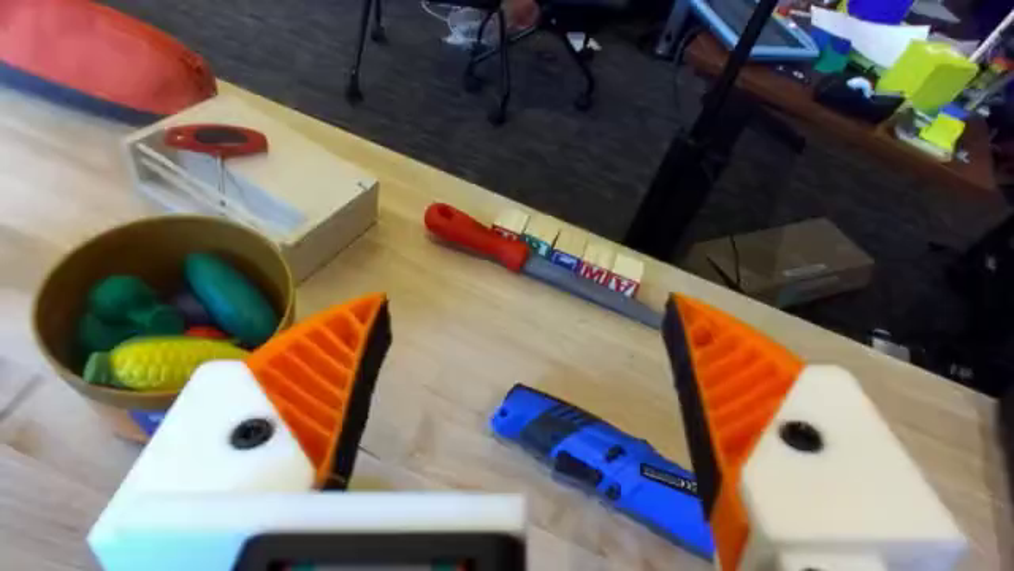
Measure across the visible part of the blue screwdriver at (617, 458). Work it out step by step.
Actual size ≈ 4.7 cm
Opposite edges: (597, 495), (630, 437)
Size in pixels = sqrt((630 - 597)^2 + (495 - 437)^2) = 67 px
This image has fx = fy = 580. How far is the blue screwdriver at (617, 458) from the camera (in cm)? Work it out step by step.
Depth = focal length * actual size / size in pixels = 580 * 4.7 / 67 = 40.7 cm
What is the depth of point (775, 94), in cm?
121.9
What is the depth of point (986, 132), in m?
1.286
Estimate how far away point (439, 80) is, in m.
2.426
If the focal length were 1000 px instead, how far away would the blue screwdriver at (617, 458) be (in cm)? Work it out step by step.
Depth = focal length * actual size / size in pixels = 1000 * 4.7 / 67 = 70.1 cm
